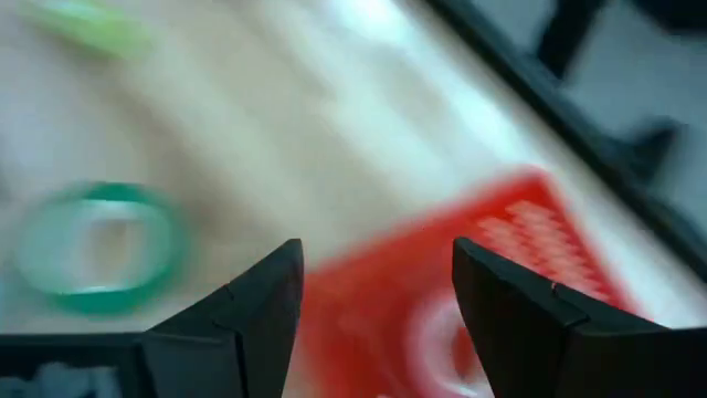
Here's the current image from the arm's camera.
the tape roll at pixel 102,249 distance from fingertips (inches): 6
